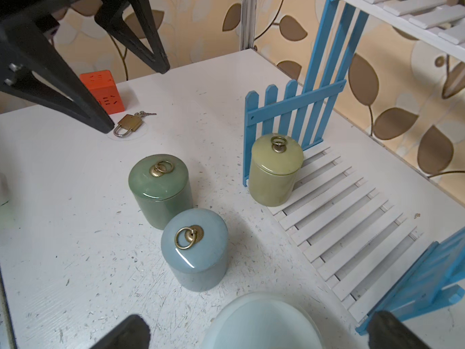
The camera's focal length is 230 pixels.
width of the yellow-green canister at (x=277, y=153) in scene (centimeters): 6.7
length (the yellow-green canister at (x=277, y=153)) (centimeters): 11.0
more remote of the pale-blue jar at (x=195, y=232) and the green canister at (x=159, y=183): green canister
